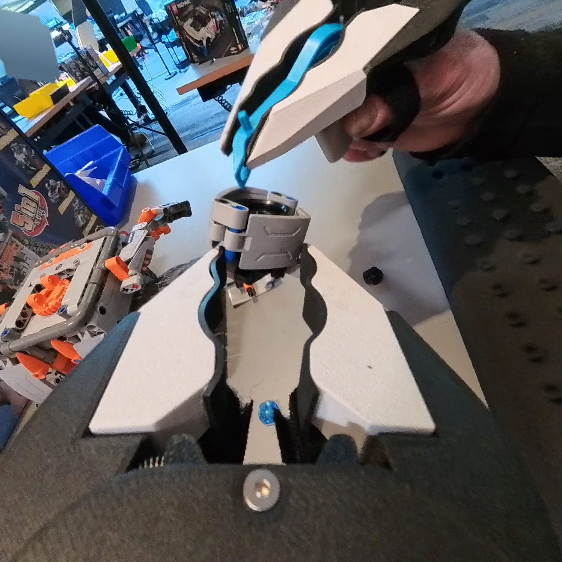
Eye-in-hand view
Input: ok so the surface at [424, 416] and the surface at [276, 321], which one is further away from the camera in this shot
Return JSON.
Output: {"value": "surface at [276, 321]"}
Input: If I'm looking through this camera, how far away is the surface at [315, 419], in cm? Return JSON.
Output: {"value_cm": 7.4}
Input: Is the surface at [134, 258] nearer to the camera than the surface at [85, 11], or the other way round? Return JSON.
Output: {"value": "surface at [134, 258]"}
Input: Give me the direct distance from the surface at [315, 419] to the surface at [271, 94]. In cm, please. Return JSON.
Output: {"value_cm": 14.6}
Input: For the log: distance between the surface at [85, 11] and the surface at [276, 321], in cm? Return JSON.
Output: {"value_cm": 367.8}
